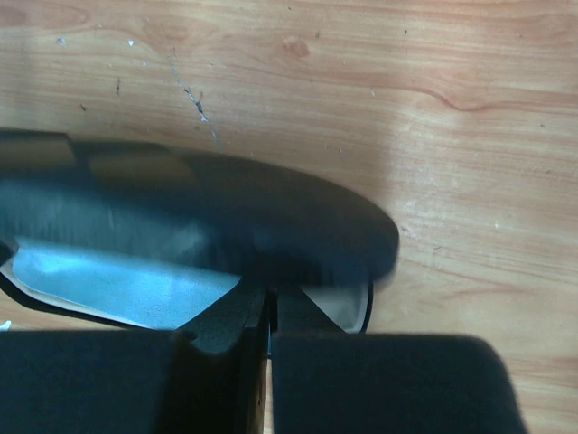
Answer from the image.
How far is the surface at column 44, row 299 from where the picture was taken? around 17.9 cm
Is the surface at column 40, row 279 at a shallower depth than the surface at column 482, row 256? no
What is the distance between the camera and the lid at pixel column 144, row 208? around 13.3 cm
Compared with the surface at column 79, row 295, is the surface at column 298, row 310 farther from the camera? no
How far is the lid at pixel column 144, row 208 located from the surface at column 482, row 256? around 12.1 cm
